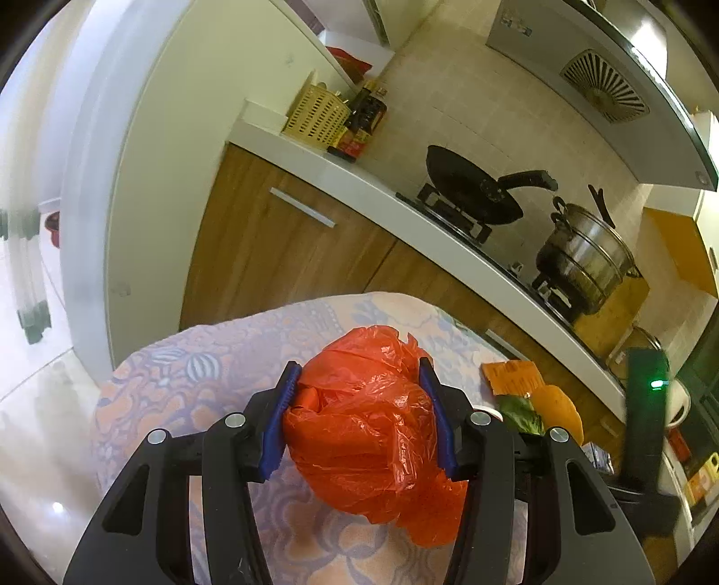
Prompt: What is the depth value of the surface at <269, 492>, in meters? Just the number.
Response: 0.110

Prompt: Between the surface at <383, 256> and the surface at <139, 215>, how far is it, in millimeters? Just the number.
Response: 451

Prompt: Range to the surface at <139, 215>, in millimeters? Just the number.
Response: 357

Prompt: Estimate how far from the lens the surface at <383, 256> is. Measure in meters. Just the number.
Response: 0.472

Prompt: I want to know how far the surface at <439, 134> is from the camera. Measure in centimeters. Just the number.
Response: 83.7

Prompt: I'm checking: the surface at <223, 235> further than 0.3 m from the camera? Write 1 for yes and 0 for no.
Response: 1

